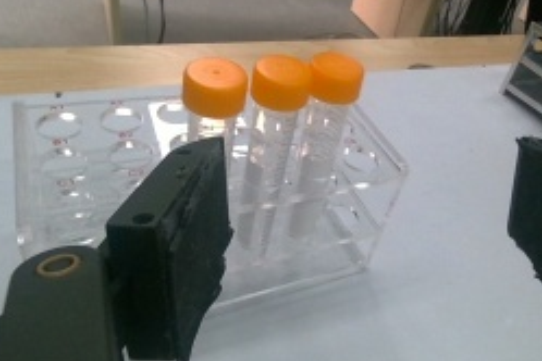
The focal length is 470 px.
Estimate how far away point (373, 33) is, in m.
2.21
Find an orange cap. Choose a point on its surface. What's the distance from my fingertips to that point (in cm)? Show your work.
Where the fingertips would meet: pixel (363, 171), depth: about 11.2 cm
Orange cap: pixel (214, 83), depth: about 14.9 cm
Forward = object depth - fingertip depth = 14.9 - 11.2 = 3.7 cm
Right of the fingertips: about -4.4 cm
Down from the fingertips: about -2.7 cm
Total distance = sqrt(forward^2 + right^2 + down^2) = sqrt(3.7^2 + (-4.4)^2 + (-2.7)^2) = 6.4 cm
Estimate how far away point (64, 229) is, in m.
0.16
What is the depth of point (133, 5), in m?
1.69
